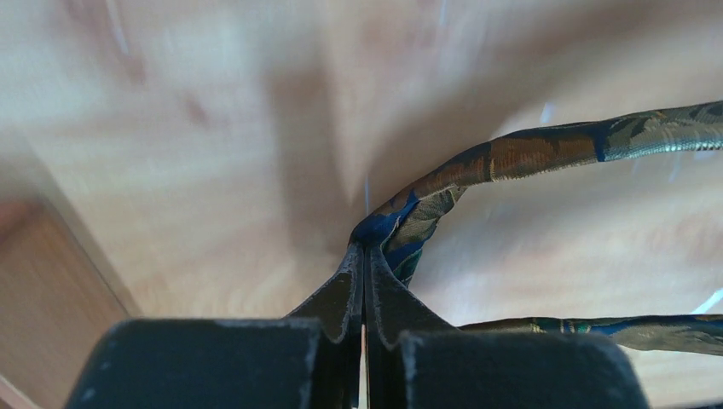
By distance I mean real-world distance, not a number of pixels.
The estimated distance from point (447, 256) to point (538, 196) is 0.04 m.
From the lens, point (538, 196) is about 0.15 m away.
The camera sees point (27, 137) at a depth of 0.12 m.
